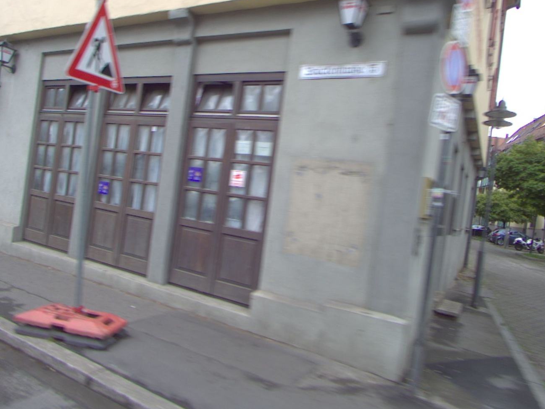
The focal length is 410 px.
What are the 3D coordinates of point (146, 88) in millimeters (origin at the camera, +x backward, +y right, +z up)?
(-5893, -1799, 1593)

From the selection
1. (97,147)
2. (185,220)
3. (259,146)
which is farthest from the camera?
(97,147)

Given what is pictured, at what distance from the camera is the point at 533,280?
13.7 meters

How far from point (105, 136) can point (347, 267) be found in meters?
4.06

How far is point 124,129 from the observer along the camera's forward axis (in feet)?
19.3

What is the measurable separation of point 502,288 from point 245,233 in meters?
8.89

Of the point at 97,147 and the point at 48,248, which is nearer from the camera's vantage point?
the point at 97,147

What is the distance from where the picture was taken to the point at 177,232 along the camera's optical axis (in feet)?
17.2

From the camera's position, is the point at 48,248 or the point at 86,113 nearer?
the point at 86,113

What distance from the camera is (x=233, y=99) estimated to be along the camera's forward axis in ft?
16.1

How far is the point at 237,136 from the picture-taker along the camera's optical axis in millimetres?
4879

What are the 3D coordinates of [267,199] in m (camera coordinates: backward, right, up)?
(-4.65, -0.05, 0.06)

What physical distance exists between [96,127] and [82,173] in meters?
0.69

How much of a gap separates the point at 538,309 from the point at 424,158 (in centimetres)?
668

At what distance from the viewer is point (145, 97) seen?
5868 millimetres

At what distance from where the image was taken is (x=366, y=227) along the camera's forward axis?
4024mm

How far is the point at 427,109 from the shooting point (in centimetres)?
384

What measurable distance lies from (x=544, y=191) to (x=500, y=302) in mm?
17359

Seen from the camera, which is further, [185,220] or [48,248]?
[48,248]

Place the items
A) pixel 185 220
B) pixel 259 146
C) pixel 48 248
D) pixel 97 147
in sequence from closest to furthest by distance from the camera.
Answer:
pixel 259 146, pixel 185 220, pixel 97 147, pixel 48 248

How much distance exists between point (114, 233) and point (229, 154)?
2132mm

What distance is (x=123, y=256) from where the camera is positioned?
18.7 feet

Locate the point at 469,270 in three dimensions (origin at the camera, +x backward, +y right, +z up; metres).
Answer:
(-13.68, 6.47, -2.07)
